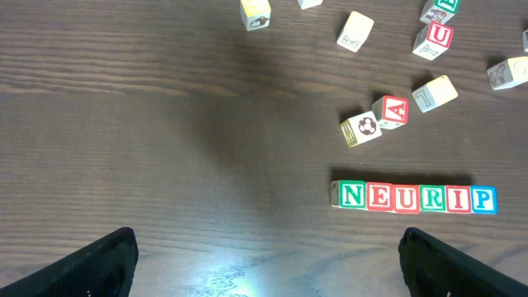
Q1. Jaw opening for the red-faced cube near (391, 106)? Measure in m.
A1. 0.036

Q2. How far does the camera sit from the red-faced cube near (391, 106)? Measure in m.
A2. 0.305

